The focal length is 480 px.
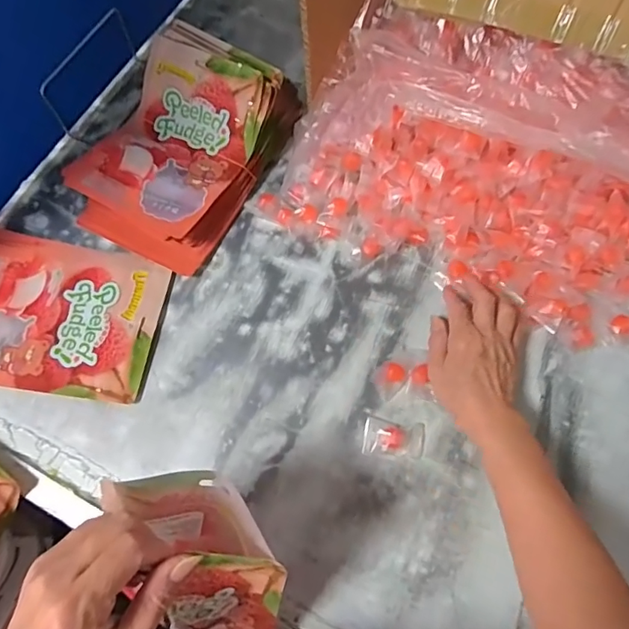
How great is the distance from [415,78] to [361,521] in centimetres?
40.1

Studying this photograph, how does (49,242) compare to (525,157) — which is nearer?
(525,157)

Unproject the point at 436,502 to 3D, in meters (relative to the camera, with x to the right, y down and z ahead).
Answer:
(0.113, 0.174, 0.436)

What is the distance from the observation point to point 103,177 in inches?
21.27

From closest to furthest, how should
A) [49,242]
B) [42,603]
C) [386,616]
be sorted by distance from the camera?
[42,603] → [386,616] → [49,242]

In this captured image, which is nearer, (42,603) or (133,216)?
(42,603)

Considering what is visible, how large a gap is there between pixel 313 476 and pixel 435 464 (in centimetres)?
11.6

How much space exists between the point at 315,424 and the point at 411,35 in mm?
385

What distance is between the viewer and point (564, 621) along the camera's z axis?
12.62 inches

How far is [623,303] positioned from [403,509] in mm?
313

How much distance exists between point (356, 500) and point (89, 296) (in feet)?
1.150

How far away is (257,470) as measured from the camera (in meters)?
0.451

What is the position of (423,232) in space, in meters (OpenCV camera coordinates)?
(0.120, -0.090, 0.526)

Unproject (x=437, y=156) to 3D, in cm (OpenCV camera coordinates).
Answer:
(12.6, -16.2, 49.5)

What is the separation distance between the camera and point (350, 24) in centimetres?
46.5

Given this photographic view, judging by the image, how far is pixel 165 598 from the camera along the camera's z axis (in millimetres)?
268

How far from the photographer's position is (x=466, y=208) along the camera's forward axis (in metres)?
0.511

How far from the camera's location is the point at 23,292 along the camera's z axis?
1.740ft

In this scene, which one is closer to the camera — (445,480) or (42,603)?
(42,603)

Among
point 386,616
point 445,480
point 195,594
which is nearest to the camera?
point 195,594

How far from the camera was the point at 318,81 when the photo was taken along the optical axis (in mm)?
495

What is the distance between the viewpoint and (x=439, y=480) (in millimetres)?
444

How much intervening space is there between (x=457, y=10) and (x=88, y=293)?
458mm
